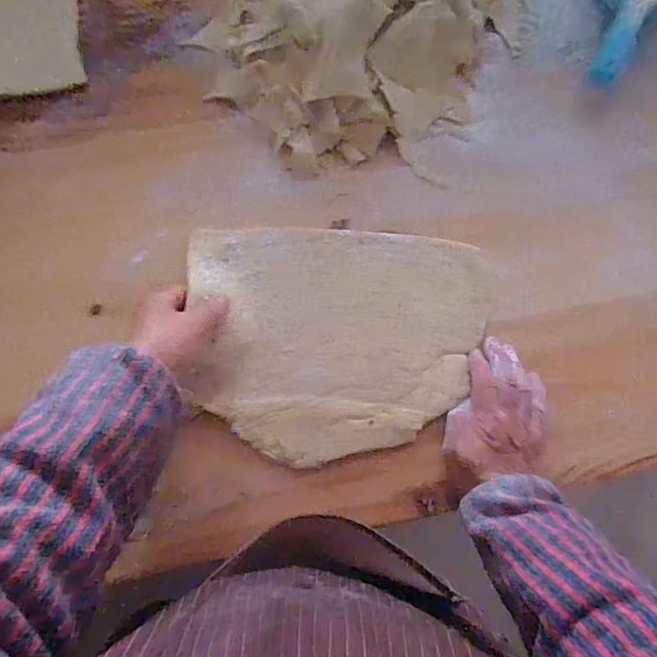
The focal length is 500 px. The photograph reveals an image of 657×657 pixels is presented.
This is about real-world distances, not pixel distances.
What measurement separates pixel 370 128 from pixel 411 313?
209 millimetres

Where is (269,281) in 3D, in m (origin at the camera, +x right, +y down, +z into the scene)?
(-0.062, -0.049, 0.523)

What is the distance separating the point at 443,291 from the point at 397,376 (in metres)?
0.10

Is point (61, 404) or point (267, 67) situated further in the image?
point (267, 67)

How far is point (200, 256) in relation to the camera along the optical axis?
0.52 m

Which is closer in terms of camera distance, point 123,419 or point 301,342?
point 123,419

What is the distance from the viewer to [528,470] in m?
0.46

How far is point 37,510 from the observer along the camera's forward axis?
0.30 meters

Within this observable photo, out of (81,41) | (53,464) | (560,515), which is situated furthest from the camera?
(81,41)

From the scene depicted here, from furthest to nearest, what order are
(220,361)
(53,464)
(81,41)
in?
1. (81,41)
2. (220,361)
3. (53,464)

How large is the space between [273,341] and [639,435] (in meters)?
0.40

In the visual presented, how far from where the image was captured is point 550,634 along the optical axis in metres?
0.34

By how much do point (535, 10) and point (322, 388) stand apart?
51.2 centimetres

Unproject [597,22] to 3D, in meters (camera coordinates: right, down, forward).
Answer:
(0.306, -0.348, 0.569)

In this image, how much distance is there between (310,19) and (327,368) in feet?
1.17

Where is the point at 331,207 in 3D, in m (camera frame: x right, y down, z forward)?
(0.003, -0.134, 0.554)

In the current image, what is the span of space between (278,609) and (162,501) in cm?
23.2

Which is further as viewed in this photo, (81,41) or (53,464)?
(81,41)

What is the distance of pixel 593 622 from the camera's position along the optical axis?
32.8 cm

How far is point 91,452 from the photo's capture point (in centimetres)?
33.4

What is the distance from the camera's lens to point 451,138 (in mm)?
569

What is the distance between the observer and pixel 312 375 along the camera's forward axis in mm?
507

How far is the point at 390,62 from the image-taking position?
0.53 meters
